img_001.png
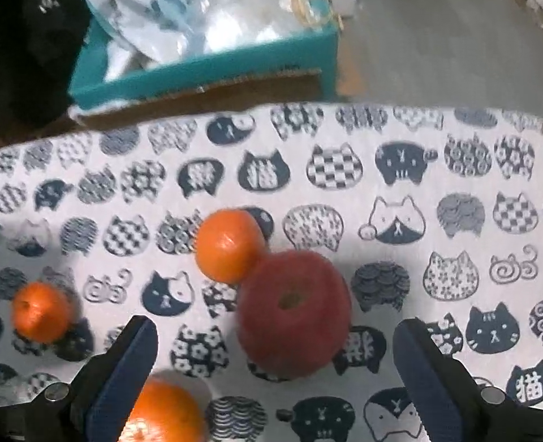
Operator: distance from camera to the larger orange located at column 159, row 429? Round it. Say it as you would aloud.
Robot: sixteen centimetres
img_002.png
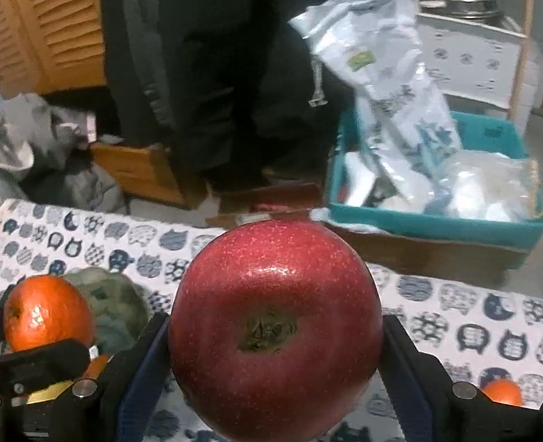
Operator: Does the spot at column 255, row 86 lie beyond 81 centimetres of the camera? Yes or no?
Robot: no
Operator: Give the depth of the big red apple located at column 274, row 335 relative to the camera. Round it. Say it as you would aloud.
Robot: eight centimetres
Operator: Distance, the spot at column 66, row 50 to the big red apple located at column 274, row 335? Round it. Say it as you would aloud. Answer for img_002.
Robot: ninety-five centimetres
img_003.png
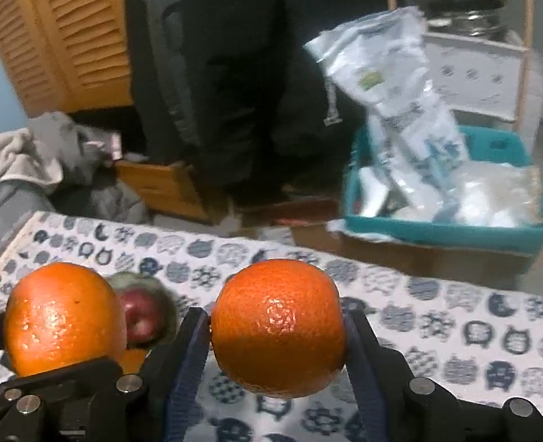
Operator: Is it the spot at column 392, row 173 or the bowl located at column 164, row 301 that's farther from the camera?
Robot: the spot at column 392, row 173
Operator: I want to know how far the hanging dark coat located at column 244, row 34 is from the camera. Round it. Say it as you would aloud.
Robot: fifty-one centimetres
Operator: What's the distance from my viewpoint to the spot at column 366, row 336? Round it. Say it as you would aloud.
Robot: ten centimetres
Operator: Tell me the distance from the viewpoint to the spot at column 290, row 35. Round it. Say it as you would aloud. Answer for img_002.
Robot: fifty centimetres
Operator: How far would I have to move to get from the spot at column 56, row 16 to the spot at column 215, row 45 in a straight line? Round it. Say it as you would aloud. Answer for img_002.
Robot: fifty-two centimetres
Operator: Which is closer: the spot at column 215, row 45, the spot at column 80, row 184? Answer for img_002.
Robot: the spot at column 215, row 45
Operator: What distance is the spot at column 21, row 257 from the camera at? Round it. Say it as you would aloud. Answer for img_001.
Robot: twenty-six centimetres
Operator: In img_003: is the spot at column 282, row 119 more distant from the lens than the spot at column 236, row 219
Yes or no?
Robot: no
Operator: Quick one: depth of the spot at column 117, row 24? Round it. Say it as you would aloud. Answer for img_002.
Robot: fifty-three centimetres
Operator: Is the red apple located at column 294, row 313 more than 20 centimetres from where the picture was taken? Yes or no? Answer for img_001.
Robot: no
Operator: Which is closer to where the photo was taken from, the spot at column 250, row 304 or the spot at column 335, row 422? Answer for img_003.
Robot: the spot at column 250, row 304
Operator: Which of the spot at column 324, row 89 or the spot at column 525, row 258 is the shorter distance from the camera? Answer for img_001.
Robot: the spot at column 525, row 258
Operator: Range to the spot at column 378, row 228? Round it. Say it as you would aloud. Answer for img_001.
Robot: twenty-four centimetres
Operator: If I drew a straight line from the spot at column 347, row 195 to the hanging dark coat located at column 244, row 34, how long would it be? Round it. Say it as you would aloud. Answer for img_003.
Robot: thirty-one centimetres
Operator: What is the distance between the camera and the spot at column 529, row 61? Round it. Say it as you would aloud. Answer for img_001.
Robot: eighty-four centimetres
